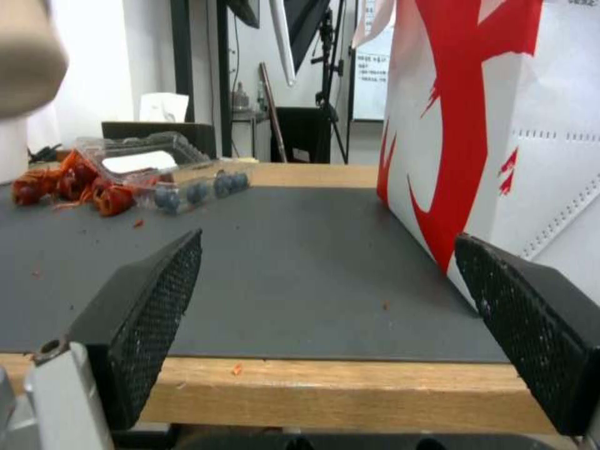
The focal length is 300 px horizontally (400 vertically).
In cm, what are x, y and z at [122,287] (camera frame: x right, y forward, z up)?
(-5.0, 8.4, -1.3)

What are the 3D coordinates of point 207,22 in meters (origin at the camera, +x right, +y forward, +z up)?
(-0.332, 1.060, 0.538)

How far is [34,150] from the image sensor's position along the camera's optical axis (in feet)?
2.41

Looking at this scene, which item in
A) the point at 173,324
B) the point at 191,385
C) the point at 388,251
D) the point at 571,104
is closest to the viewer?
the point at 173,324

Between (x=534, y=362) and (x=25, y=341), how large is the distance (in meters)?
0.25

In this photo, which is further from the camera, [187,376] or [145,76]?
[145,76]

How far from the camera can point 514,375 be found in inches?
6.59

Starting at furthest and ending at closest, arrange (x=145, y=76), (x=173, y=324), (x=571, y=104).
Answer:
(x=145, y=76) > (x=571, y=104) > (x=173, y=324)

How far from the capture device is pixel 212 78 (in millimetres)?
1146

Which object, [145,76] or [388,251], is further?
[145,76]

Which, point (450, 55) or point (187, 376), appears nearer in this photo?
point (187, 376)

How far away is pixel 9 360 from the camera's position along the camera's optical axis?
0.550ft

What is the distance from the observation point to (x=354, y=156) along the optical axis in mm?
2802

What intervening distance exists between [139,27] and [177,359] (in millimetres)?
842

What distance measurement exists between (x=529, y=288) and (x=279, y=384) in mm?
115

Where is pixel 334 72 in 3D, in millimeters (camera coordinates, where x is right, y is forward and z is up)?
(227, 2125, 805)

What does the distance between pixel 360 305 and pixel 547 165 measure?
0.14m

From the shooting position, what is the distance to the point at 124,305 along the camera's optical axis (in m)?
0.08

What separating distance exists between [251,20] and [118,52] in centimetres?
79.8

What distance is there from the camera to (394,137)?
368mm

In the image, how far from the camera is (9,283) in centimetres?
23.2

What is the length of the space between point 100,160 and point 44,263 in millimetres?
204

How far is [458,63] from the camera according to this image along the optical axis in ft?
0.76
